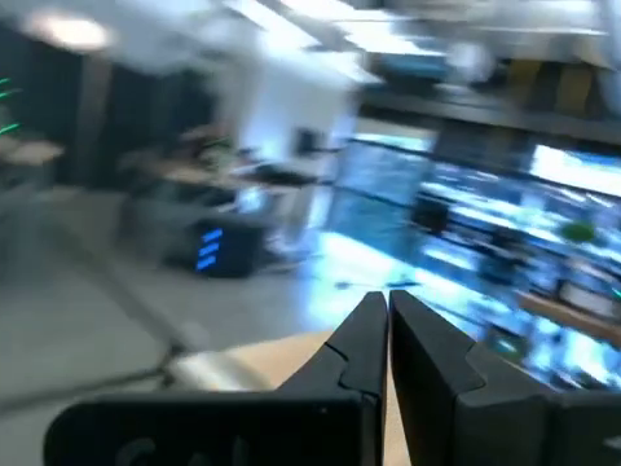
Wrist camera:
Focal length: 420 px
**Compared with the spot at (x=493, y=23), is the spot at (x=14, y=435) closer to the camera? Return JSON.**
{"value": true}

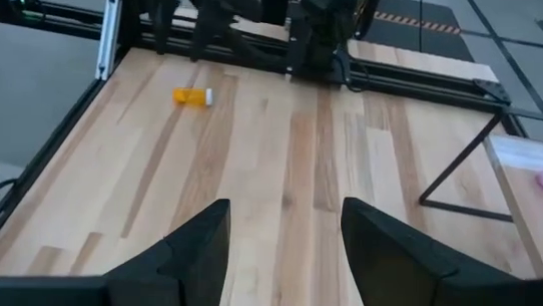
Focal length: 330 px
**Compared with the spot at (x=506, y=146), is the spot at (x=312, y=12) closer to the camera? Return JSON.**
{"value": false}

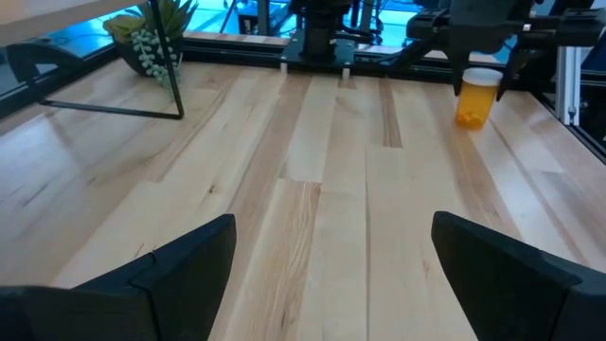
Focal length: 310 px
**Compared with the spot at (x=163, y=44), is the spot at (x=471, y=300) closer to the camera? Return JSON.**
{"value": true}

